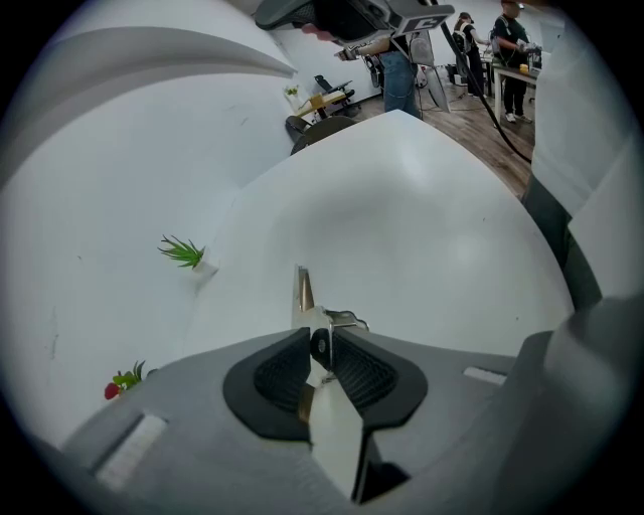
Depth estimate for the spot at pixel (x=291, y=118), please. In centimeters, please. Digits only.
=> 109.2
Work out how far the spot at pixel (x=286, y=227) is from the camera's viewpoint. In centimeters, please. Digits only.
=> 25.5
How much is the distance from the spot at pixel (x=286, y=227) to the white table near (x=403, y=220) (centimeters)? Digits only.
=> 18.1
